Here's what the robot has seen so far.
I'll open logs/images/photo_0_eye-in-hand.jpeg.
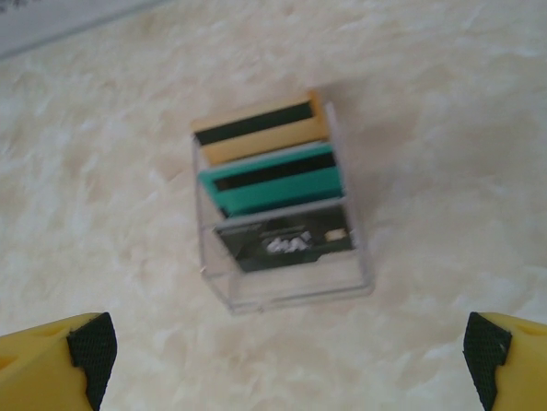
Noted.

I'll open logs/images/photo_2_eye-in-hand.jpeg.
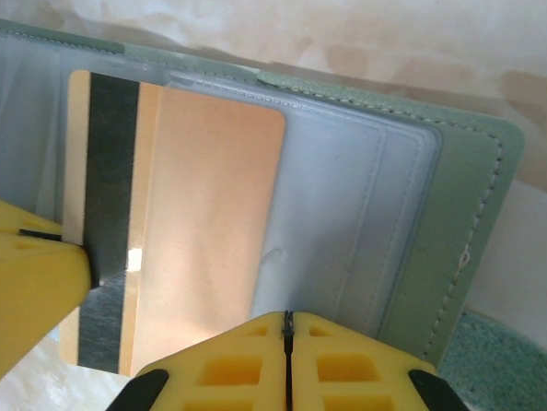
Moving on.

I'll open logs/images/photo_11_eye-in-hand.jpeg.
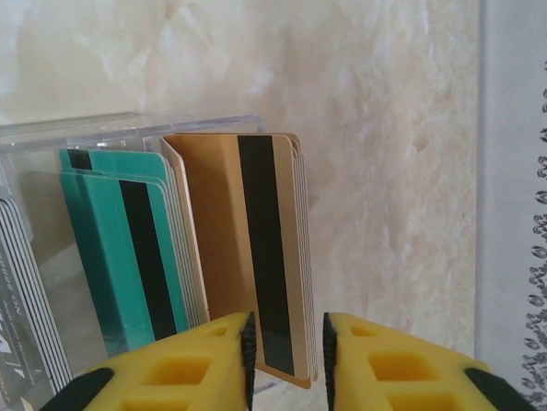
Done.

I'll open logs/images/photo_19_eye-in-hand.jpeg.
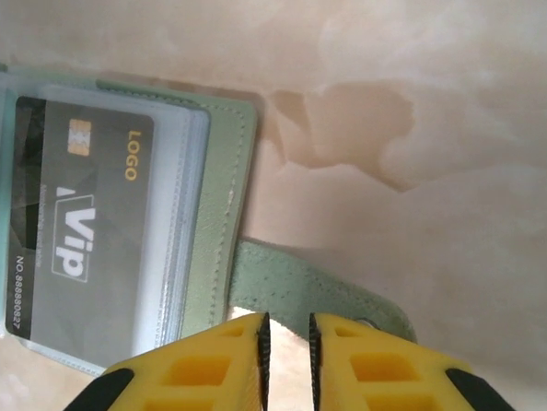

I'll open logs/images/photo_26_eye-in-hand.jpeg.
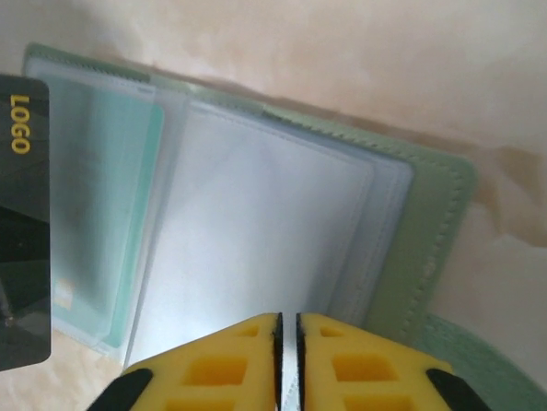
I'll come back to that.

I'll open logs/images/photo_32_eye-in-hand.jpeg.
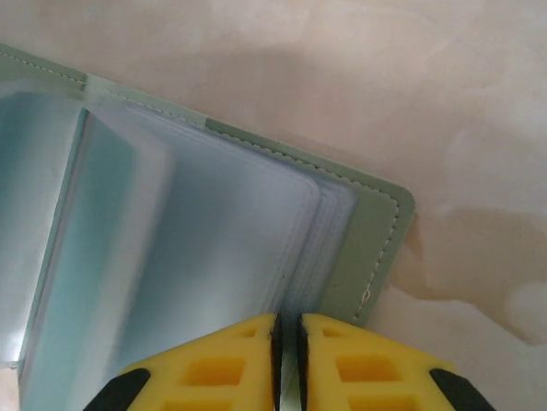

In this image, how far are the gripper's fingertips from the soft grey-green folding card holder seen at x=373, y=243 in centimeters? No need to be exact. 3cm
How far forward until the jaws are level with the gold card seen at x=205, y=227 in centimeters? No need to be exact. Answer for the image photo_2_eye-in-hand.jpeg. 1cm
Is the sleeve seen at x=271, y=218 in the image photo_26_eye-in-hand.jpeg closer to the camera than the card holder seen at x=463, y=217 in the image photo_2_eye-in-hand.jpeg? No
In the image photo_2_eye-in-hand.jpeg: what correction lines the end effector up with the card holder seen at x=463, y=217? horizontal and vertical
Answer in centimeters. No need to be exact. Right by 3cm and up by 4cm
